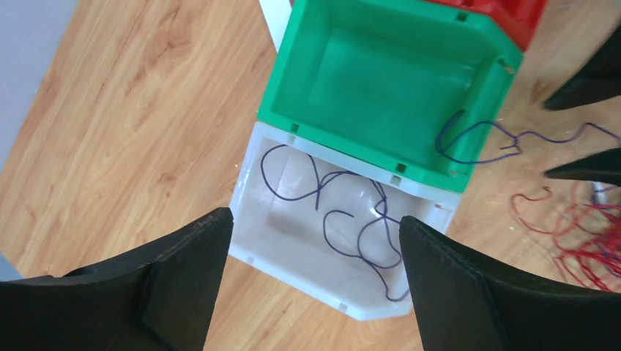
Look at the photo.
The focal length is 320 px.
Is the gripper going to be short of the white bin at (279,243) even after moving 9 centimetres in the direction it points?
nope
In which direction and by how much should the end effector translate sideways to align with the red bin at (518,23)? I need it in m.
right by 0.145 metres
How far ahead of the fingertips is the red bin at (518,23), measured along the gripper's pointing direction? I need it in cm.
roughly 15.4 centimetres
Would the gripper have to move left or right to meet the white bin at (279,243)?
left
